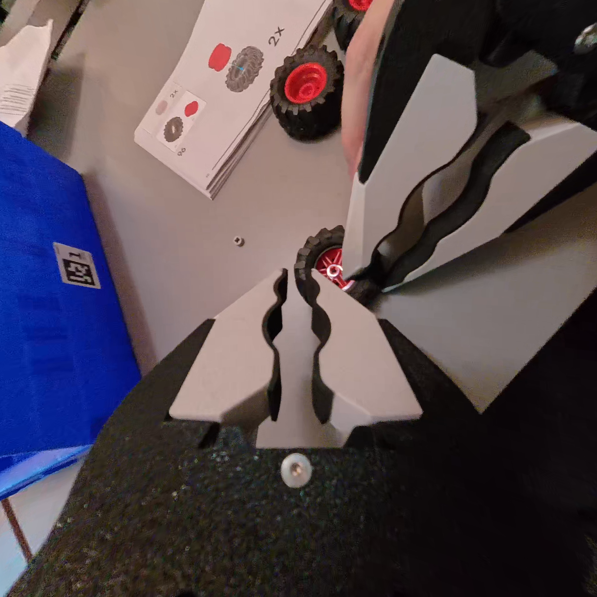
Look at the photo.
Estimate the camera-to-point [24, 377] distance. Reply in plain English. The camera is separated from point [24, 377] by 15cm.
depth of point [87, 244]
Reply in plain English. Point [87, 244] lies at roughly 24cm from the camera.
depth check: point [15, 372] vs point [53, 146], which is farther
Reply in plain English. Between point [15, 372] and point [53, 146], the greater distance from the camera belongs to point [53, 146].
